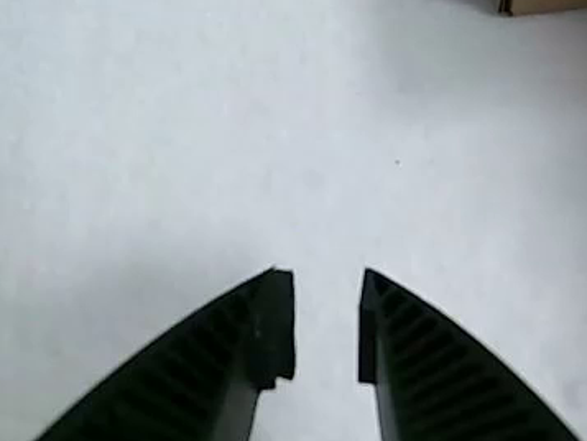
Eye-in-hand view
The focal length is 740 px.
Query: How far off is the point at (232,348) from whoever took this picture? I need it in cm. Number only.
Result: 11.4
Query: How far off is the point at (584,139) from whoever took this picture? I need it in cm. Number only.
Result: 17.1
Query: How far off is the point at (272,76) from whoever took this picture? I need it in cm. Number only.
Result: 18.7
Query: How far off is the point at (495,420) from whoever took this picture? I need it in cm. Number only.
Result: 9.5
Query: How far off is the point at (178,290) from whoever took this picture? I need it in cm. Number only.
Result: 17.3
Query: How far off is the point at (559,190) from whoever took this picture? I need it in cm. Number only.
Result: 16.8
